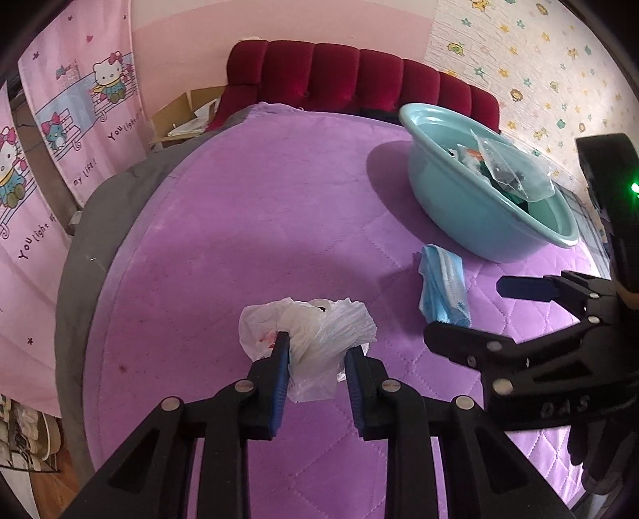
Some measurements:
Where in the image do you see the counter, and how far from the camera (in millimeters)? I can't spot any counter.
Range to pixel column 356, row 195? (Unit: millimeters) 257 mm.
